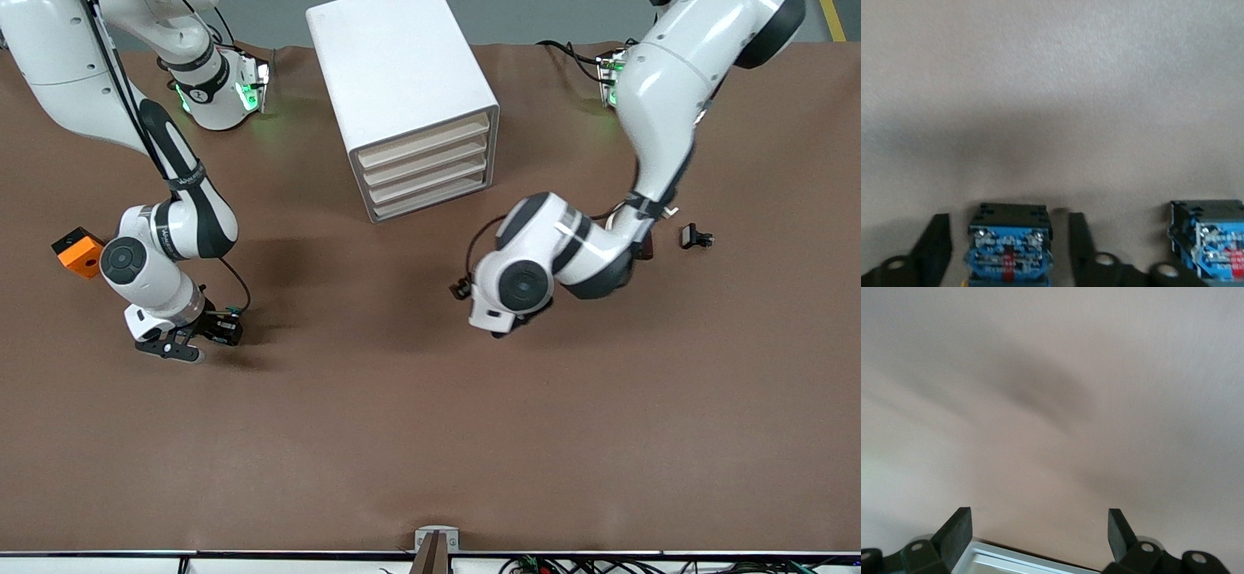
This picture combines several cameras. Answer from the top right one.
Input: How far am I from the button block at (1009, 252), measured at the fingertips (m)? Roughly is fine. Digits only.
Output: 0.03
